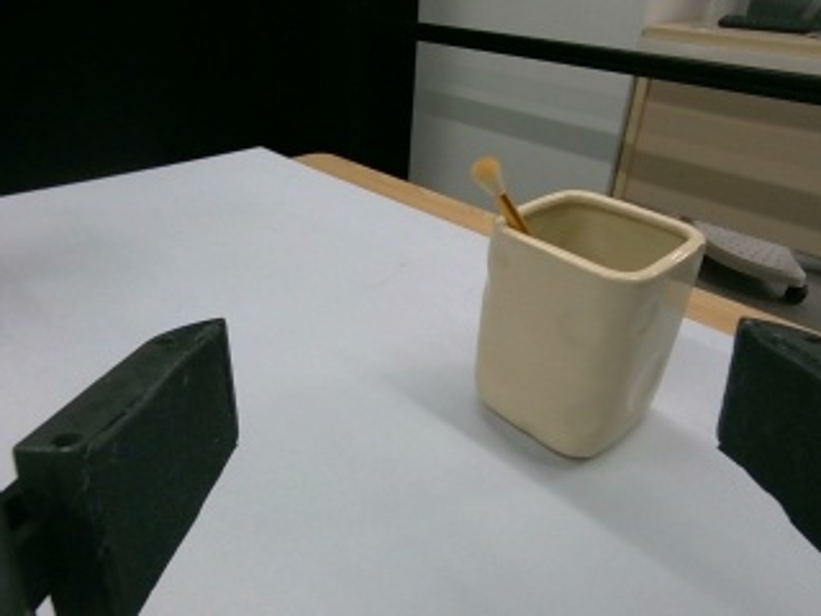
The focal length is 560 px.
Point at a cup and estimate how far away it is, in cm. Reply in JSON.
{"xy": [591, 278], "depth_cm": 22.2}
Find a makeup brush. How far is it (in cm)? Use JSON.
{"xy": [486, 173], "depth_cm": 23.8}
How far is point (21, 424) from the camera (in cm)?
27.7
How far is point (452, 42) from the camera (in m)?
1.297
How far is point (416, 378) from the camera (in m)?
0.325
